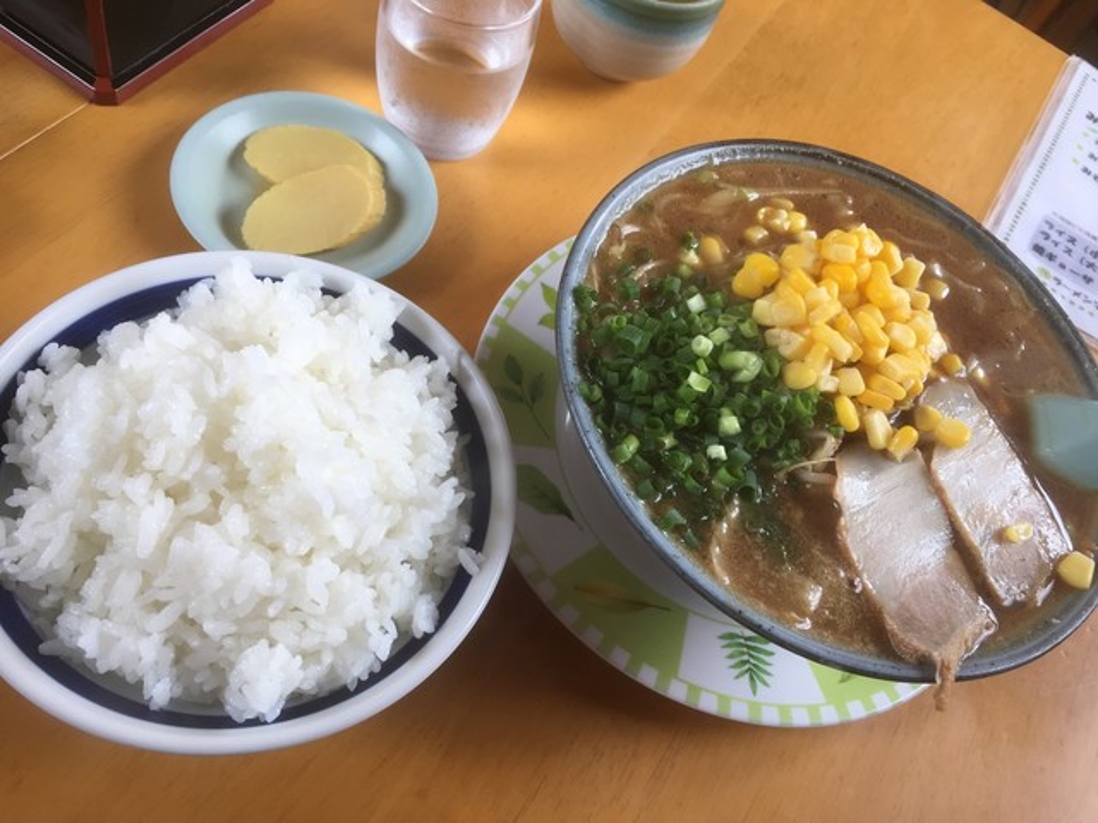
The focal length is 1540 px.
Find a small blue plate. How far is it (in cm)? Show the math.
Location: (239, 184)
Edge pixels: (174, 156), (438, 201)
Span in the image = sqrt((438 - 174)^2 + (201 - 156)^2) = 268 px
Real span: about 9.9 cm
Distance from the camera = focal length * real span / span in the image = 1540 * 9.9 / 268 = 56.9 cm
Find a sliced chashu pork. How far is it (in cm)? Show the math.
Location: (908, 558)
Edge pixels: (856, 444), (956, 671)
Span in the image = sqrt((956 - 856)^2 + (671 - 444)^2) = 248 px
Real span: about 8.2 cm
Distance from the camera = focal length * real span / span in the image = 1540 * 8.2 / 248 = 50.9 cm
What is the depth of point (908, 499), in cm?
51.7
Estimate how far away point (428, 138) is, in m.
0.609
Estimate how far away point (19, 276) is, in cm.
53.7
